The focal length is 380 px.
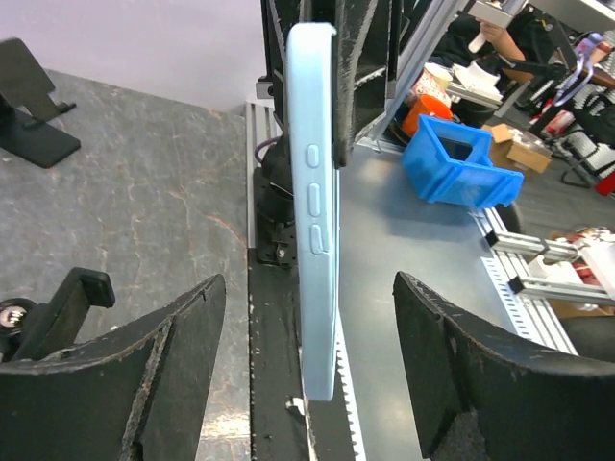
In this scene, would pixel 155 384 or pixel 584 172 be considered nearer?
pixel 155 384

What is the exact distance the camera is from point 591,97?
3.334m

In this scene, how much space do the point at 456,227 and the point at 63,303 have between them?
71.6 cm

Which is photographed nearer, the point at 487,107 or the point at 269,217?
the point at 269,217

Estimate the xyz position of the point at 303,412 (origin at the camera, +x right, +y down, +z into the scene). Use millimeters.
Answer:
(-11, 205, 425)

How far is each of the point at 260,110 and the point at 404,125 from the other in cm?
34.1

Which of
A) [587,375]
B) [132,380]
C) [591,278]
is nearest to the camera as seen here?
[587,375]

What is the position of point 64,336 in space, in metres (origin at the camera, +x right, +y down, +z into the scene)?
(-0.153, 0.065, 0.230)

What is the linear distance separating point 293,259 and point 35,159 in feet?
1.237

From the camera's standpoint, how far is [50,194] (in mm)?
485

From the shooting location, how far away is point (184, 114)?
2.264 feet

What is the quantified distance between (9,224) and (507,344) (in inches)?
21.27

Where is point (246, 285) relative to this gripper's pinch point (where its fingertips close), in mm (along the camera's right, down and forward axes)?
(-88, 54, 359)

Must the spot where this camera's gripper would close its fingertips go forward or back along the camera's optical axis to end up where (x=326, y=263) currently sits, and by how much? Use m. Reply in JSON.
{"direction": "back", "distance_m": 0.021}

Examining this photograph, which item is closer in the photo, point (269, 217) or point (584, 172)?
point (269, 217)

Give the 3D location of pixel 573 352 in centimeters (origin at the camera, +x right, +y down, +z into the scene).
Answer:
(46.1, 21.5, 66.0)

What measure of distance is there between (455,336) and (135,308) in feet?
1.400

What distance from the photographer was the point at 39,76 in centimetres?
47.7

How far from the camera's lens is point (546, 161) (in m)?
2.946

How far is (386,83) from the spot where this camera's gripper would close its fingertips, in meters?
0.115

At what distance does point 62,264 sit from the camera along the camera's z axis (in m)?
0.434

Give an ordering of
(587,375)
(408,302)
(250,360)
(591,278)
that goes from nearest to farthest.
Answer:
(587,375)
(408,302)
(250,360)
(591,278)

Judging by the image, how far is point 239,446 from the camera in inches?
15.09

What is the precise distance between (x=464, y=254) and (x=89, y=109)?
0.714m

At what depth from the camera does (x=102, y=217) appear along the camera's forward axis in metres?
0.491

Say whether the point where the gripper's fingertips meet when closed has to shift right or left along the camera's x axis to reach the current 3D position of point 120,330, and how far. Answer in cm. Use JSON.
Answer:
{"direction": "left", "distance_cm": 4.4}

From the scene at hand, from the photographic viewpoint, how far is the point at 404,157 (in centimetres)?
84.6
